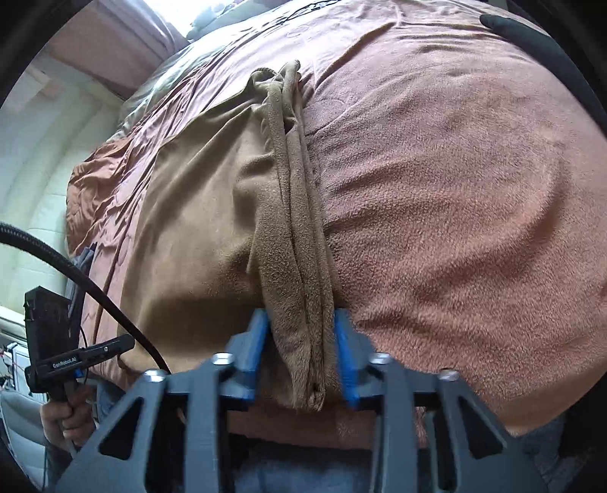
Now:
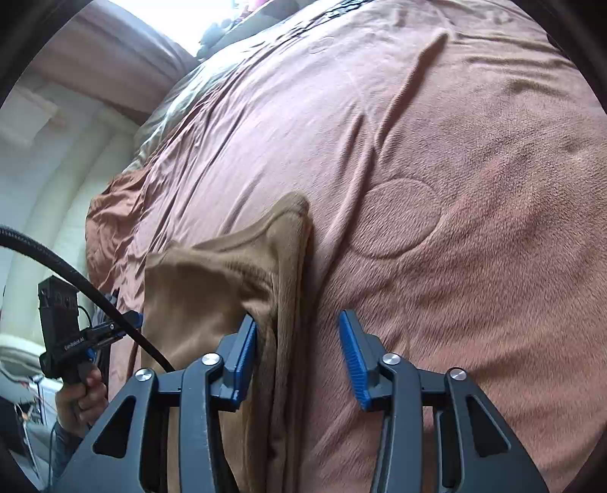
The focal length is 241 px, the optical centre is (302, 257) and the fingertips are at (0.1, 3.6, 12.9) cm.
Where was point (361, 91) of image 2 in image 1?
[315, 61]
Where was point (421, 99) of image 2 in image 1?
[352, 61]
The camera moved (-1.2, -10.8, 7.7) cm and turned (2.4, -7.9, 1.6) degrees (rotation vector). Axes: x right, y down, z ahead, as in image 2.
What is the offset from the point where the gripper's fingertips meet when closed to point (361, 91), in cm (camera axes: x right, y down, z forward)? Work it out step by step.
Same point in image 1: (315, 61)
Lens distortion: too large to triangulate
Depth: about 18.4 cm
Right of the camera: about 5.6 cm
Down from the camera: about -15.7 cm
From the fingertips = (right, down, depth) - fingertips = (5.6, -15.7, 18.4) - (0.1, 3.6, 12.9) = (5.5, -19.3, 5.5) cm
Is that point where the fingertips would close? no
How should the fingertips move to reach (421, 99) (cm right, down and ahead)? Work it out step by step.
Same point in image 1: (352, 61)
Lens distortion: too large to triangulate
Depth: about 14.2 cm
Right of the camera: about 9.3 cm
Down from the camera: about -12.5 cm
From the fingertips = (right, down, depth) - fingertips = (9.3, -12.5, 14.2) - (0.1, 3.6, 12.9) = (9.2, -16.1, 1.3) cm
Is that point where the fingertips would close? no
